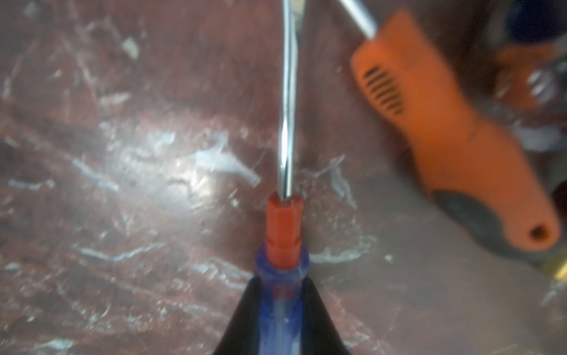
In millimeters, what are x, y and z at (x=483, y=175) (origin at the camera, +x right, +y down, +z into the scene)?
(55, 0, 53)

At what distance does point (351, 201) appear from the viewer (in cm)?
8.1

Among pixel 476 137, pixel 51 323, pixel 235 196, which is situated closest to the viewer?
pixel 476 137

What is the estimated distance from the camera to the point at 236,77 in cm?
6.2

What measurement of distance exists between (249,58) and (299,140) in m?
0.029

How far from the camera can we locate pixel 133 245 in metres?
0.086

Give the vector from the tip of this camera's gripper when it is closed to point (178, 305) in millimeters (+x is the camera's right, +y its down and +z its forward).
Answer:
(-52, 11, 6)

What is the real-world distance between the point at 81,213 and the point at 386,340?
16.7cm

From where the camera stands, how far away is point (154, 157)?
0.071 meters

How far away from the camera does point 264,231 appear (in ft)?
0.279

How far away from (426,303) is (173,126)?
0.474 ft

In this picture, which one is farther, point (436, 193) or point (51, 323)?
point (51, 323)

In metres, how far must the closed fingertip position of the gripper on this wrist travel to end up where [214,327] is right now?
0.047

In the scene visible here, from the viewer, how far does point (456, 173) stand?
55 mm

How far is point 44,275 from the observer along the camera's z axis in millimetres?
91

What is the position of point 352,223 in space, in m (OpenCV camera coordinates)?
(0.031, 0.019, 0.085)

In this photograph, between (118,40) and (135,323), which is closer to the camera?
(118,40)

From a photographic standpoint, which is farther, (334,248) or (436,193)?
(334,248)

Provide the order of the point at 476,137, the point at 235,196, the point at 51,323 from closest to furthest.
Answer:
the point at 476,137 → the point at 235,196 → the point at 51,323

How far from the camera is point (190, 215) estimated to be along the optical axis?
81 millimetres

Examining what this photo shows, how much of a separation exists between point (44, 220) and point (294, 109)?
4.22 inches

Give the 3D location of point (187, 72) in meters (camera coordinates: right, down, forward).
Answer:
(-0.028, -0.029, 0.061)

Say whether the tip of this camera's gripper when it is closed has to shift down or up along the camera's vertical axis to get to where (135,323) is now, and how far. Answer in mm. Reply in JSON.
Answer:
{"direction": "down", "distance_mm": 22}

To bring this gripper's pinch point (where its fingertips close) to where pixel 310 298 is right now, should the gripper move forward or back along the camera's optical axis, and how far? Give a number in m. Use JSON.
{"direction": "back", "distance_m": 0.018}

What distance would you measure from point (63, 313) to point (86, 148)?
0.298 feet

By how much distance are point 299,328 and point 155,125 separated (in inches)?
3.71

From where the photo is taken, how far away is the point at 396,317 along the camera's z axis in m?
0.110
